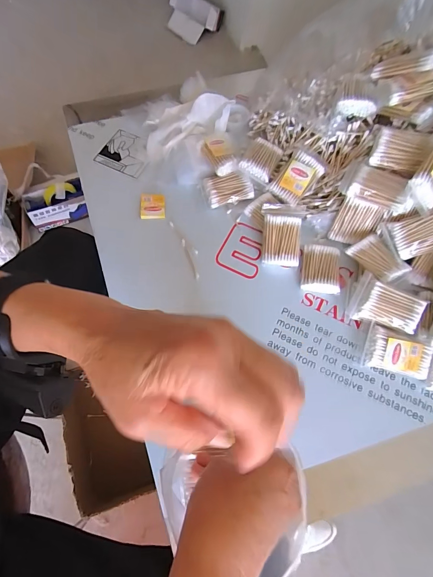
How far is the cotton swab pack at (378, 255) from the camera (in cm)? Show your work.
Edges: (359, 241), (397, 279)
Physical size ≈ 7.9 cm
Apparent size = √((397 − 359)² + (279 − 241)²) = 54 px
Focal length ≈ 310 px
Depth = focal length × physical size / apparent size = 310 × 7.9 / 54 = 45.4 cm
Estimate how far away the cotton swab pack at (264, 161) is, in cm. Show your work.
Edges: (270, 142), (251, 178)
Physical size ≈ 6.6 cm
Apparent size = √((270 − 251)² + (178 − 142)²) = 41 px
Depth = focal length × physical size / apparent size = 310 × 6.6 / 41 = 49.9 cm
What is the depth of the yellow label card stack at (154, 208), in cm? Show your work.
Edges: (152, 193), (152, 219)
Physical size ≈ 4.4 cm
Apparent size = 219 − 193 = 26 px
Depth = focal length × physical size / apparent size = 310 × 4.4 / 26 = 52.5 cm
